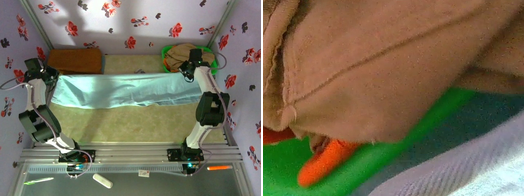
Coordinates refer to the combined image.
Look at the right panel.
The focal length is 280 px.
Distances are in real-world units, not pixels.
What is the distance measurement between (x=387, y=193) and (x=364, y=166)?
66 mm

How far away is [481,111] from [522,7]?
0.394 ft

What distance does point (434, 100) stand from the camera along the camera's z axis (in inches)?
4.80

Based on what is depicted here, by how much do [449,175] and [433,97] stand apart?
1.60 inches

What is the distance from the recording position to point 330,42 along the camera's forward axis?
139 millimetres

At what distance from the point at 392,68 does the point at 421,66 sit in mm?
13

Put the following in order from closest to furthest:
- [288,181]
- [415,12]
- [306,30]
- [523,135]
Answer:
[523,135], [415,12], [306,30], [288,181]

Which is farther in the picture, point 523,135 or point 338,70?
point 338,70

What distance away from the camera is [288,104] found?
0.515ft

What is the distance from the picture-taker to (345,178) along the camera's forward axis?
0.155 m

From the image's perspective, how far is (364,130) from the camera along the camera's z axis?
136 millimetres

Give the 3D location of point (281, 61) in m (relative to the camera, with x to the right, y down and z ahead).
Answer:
(-0.064, -0.021, 0.160)

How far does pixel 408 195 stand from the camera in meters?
0.085

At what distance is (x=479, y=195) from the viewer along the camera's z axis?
16.4 centimetres

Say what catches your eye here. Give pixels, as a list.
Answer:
- trousers (489, 178)

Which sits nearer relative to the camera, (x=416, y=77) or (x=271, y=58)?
(x=416, y=77)

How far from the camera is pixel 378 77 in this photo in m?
0.129

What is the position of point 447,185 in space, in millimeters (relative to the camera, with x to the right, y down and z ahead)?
(17, 27, 87)
